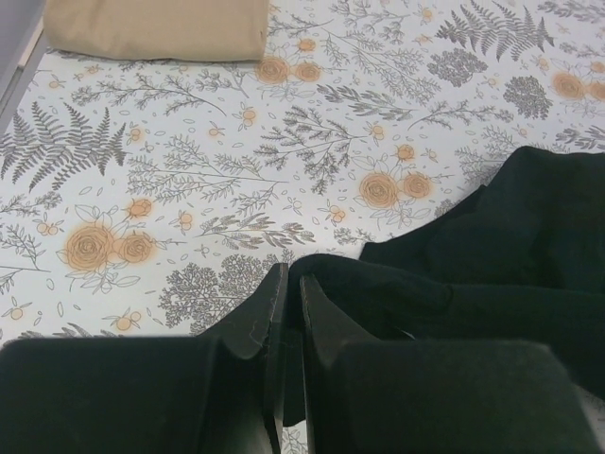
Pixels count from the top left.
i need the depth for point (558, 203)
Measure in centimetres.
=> 33.6 centimetres
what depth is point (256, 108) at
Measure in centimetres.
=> 39.5 centimetres
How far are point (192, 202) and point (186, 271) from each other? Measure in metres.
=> 0.067 metres
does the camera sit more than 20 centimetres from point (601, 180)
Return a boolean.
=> True
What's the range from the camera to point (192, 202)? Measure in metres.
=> 0.354 metres
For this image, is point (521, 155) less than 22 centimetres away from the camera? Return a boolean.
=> False
